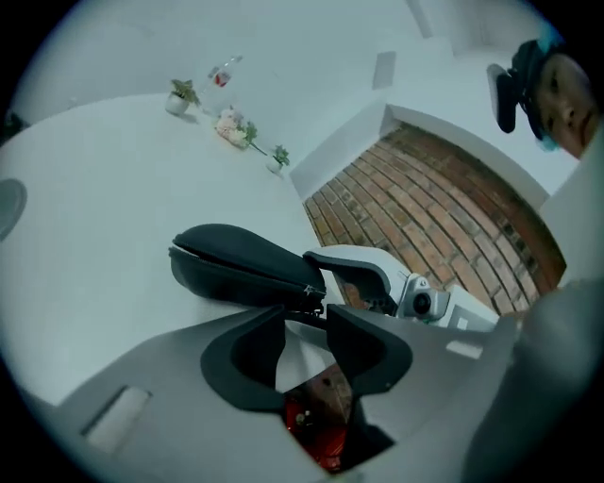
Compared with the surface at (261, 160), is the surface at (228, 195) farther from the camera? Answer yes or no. no
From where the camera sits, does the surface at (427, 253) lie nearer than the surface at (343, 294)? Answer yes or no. yes
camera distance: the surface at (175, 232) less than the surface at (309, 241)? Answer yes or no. yes
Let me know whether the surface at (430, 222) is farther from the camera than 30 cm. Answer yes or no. yes
